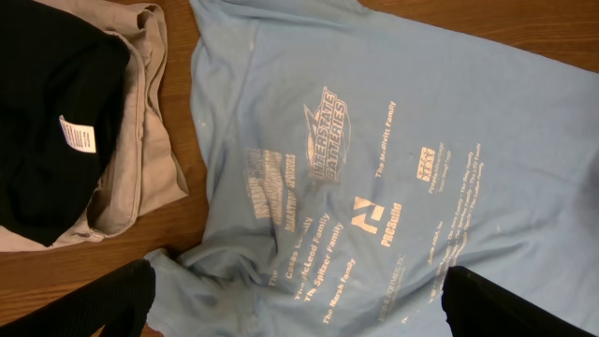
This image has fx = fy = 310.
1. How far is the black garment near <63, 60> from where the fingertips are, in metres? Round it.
~0.31 m.
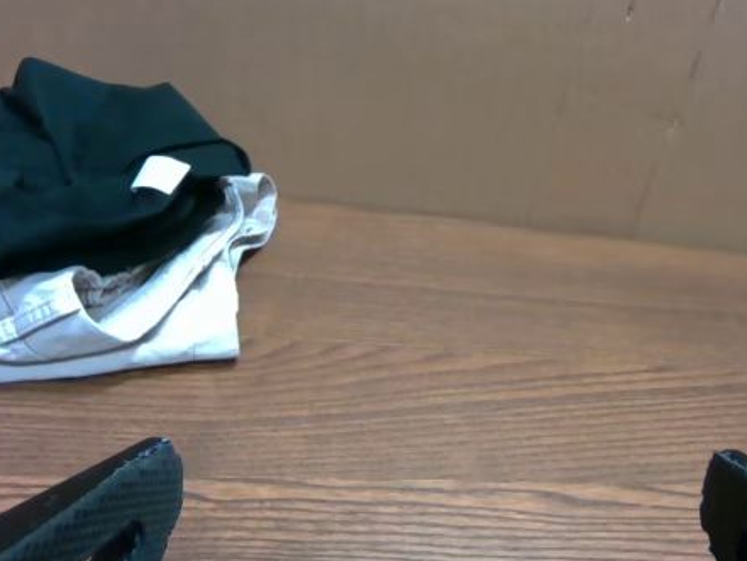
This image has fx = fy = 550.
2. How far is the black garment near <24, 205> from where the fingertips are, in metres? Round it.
~0.30 m.
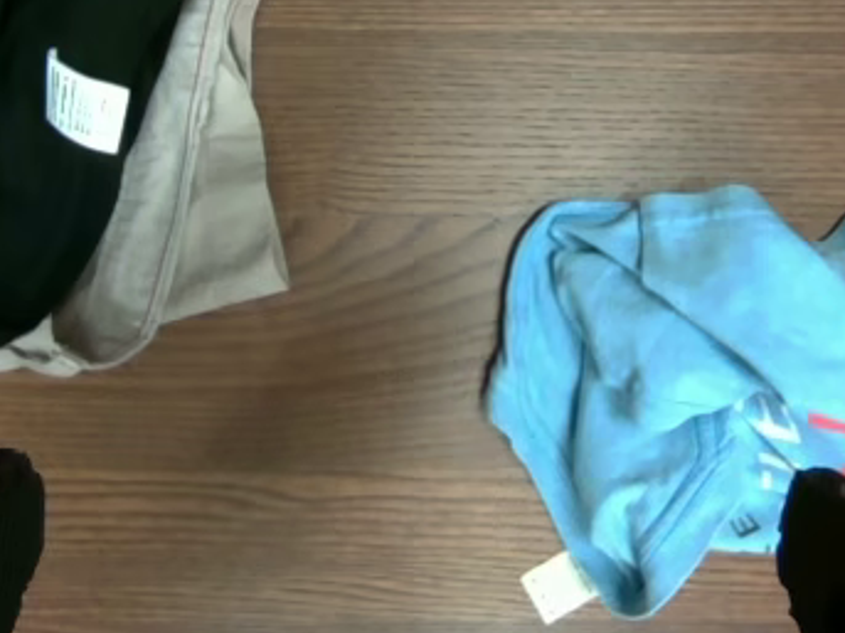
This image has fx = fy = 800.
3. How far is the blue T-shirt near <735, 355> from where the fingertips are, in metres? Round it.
~0.29 m.
